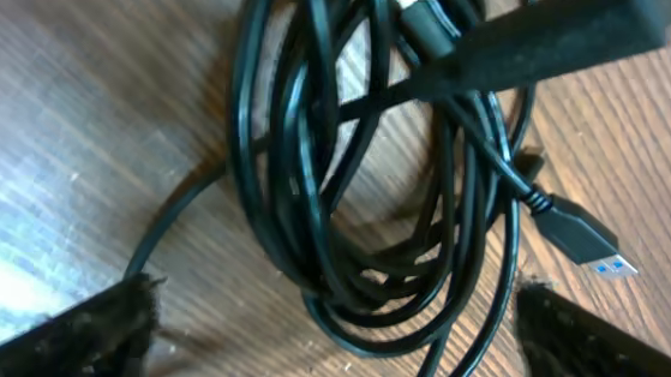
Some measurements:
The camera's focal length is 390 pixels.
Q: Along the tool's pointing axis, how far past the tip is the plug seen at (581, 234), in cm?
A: 6.1cm
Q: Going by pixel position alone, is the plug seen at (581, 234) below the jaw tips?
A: no
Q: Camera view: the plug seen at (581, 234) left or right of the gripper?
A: right
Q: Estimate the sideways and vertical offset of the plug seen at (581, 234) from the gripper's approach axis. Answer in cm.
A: 10.0cm to the right, 2.6cm down
